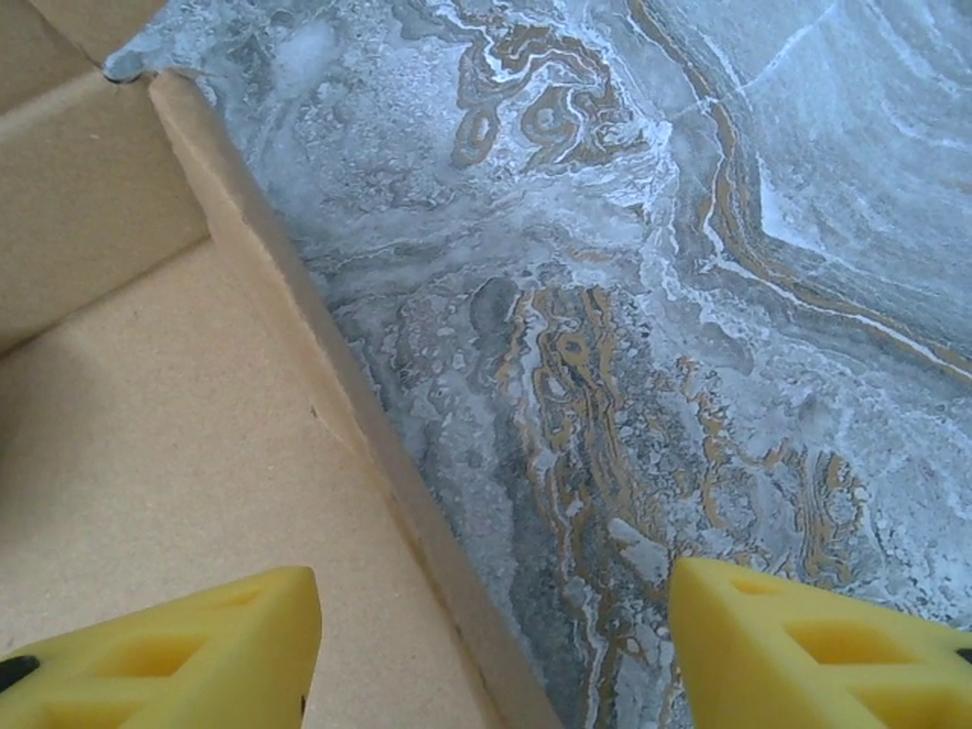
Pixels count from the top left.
Quick one: lateral offset from the jaws to the cardboard located at [198, 439] in cm? Leave out the unit. Use signs: + is right.
-7.2

How far does the hand have to reach forward to get level with the cardboard located at [198, 439] in cm? Leave out the unit.
5.4

